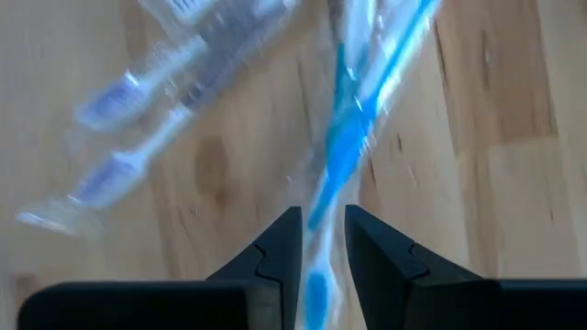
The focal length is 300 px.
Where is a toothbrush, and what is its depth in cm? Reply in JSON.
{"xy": [121, 104], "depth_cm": 13.8}
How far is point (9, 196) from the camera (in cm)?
14.6
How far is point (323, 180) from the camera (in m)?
0.13
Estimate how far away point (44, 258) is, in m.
0.14
